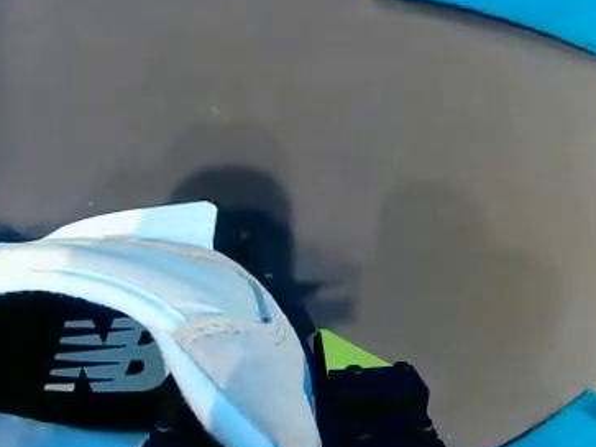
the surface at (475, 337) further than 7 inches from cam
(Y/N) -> Y
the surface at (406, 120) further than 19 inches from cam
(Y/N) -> N
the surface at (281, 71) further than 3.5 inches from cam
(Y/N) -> Y
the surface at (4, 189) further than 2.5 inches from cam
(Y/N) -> Y
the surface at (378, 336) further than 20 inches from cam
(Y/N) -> N
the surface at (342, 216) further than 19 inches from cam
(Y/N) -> N
